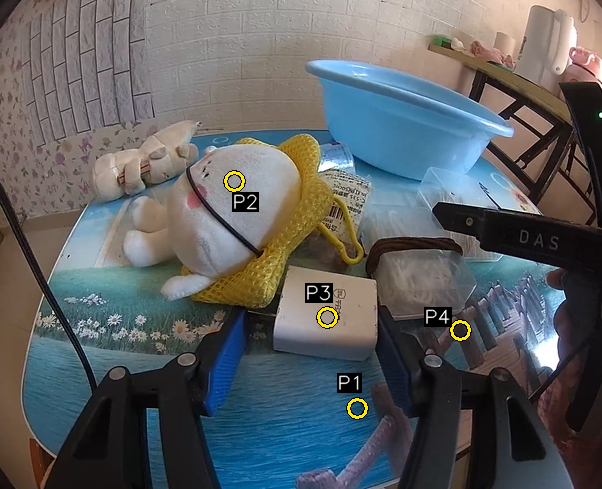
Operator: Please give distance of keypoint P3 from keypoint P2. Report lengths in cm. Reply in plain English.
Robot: Just about 7.3 cm.
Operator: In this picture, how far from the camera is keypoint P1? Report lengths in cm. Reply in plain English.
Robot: That's 9.7 cm.
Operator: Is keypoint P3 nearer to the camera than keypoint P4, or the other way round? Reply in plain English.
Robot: Pretty sure it's keypoint P3.
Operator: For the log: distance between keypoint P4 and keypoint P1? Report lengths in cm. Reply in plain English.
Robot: I'd say 8.1 cm.
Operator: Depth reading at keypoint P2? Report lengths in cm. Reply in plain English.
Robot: Around 10.7 cm.
